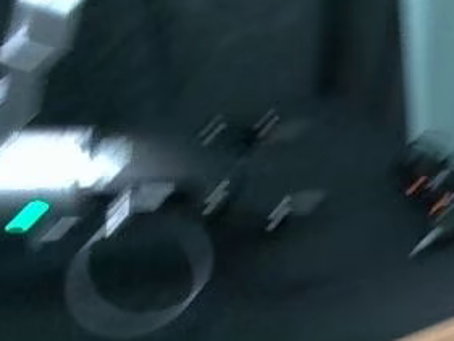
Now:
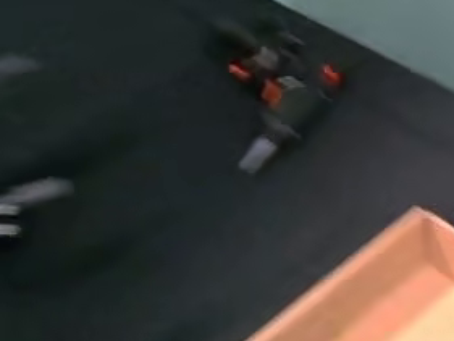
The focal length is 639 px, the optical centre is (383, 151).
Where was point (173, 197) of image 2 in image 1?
[359, 262]
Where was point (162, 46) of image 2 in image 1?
[354, 168]
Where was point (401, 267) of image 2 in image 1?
out of view
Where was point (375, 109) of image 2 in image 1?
out of view
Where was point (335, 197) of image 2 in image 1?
out of view
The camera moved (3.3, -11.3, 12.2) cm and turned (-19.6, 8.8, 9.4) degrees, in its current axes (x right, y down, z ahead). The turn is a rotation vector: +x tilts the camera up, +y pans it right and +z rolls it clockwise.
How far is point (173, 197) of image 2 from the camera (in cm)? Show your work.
Match in image 1: (359, 262)
Lens distortion: small
Corrected for the turn = (359, 262) rotated by (19.6, -8.8, -9.4) degrees = (260, 53)
Shift in y = 53 - 197 = -144 px
Pixels from centre = 53 - 151 = -98 px
Depth = (focal length * move down - pixels from centre * move ahead) / shift = (639 * (-11.3) - (-98) * 12.2) / (-144) = (-7220.7 - (-1195.6)) / (-144) = -6025.1 / (-144) = 41.8 cm
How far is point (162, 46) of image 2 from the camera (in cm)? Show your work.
Match in image 1: (354, 168)
Lens distortion: small
Corrected for the turn = (354, 168) rotated by (19.6, -8.8, -9.4) degrees = (234, -45)
Shift in y = -45 - 46 = -91 px
Pixels from centre = -45 - 151 = -196 px
Depth = (focal length * move down - pixels from centre * move ahead) / shift = (639 * (-11.3) - (-196) * 12.2) / (-91) = (-7220.7 - (-2391.2)) / (-91) = -4829.5 / (-91) = 53.1 cm
